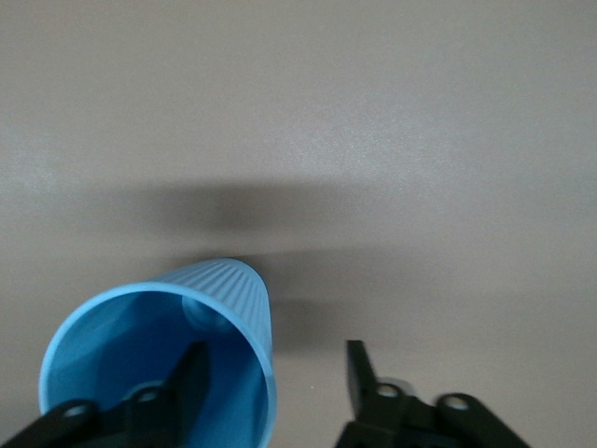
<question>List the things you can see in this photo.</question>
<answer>There is a blue cup, two black gripper fingers with screws, and a plain greyish surface with soft shadows.</answer>
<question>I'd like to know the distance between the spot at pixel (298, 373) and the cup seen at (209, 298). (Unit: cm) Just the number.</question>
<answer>13.2</answer>
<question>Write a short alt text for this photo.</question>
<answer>A blue ribbed cup lies on its side on a plain greyish surface, with black gripper fingers at the bottom edge.</answer>
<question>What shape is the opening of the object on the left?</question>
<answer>Its opening is round.</answer>
